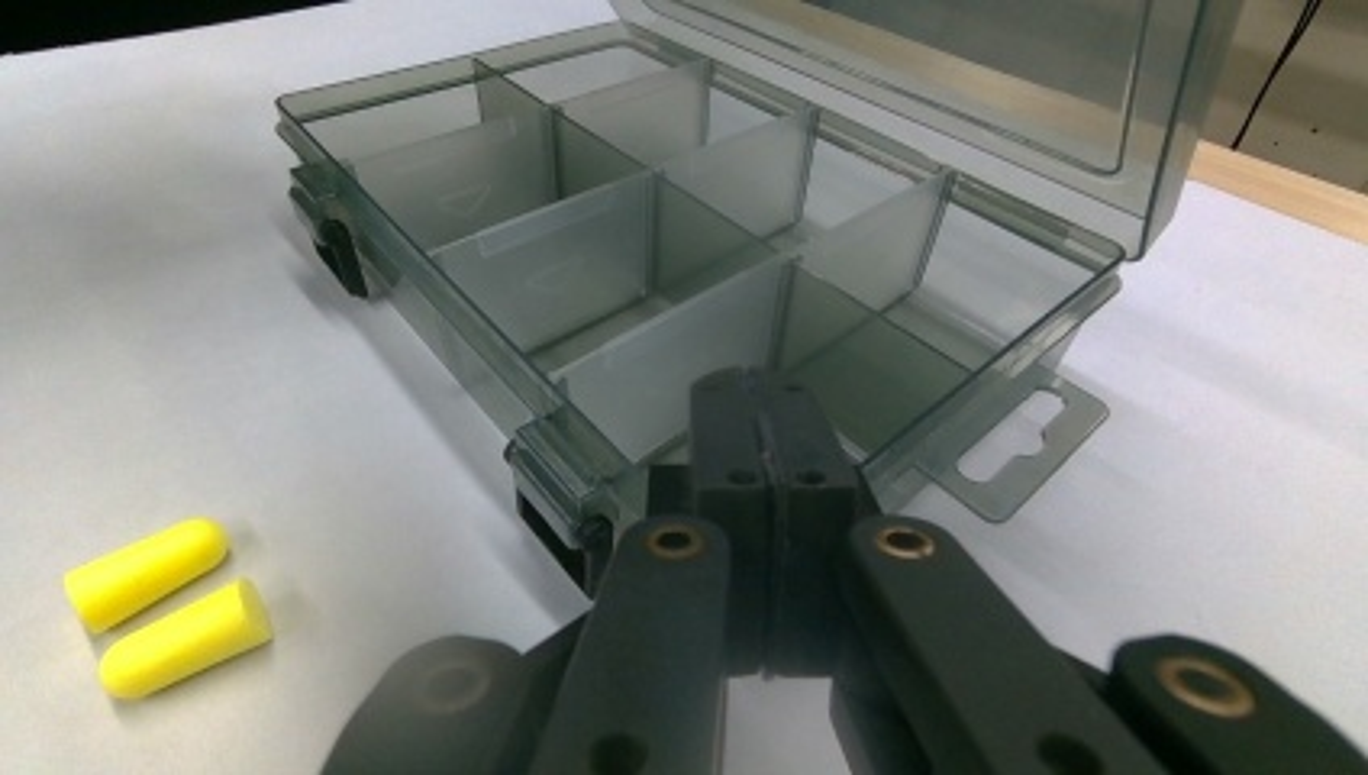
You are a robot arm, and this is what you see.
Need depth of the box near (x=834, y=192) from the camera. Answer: 21.9 cm
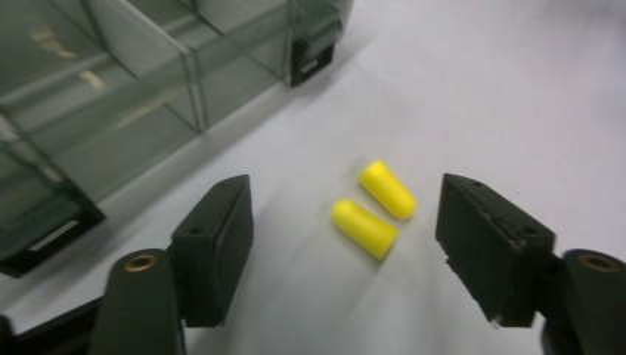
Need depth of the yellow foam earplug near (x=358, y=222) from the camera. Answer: 11.3 cm
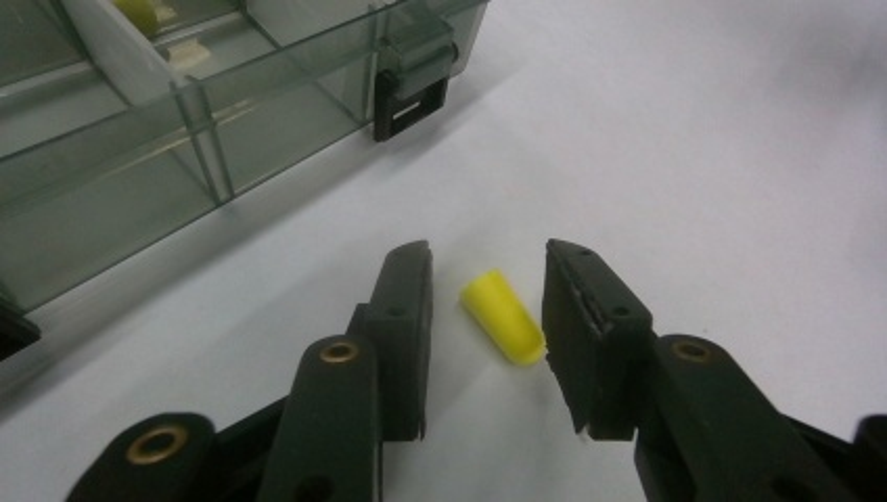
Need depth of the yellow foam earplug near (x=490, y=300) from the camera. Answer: 11.3 cm
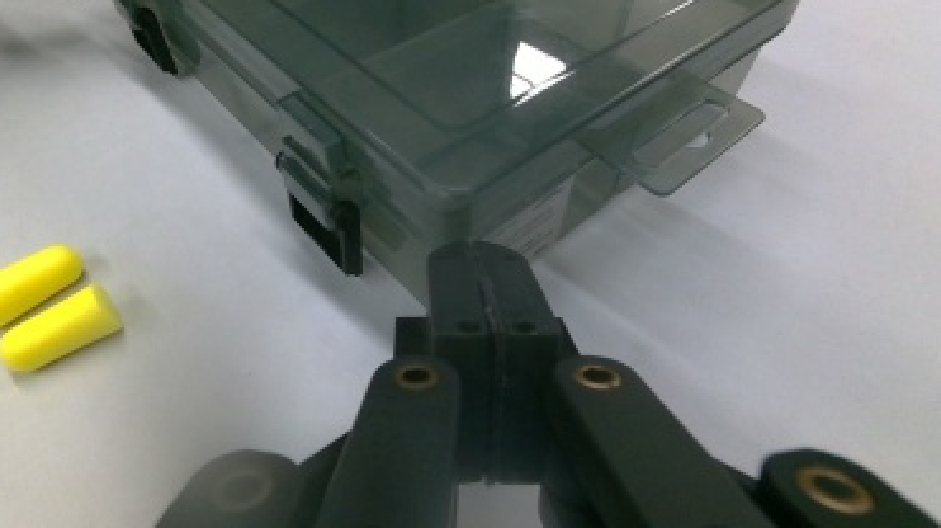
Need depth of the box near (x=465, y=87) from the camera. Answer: 12.2 cm
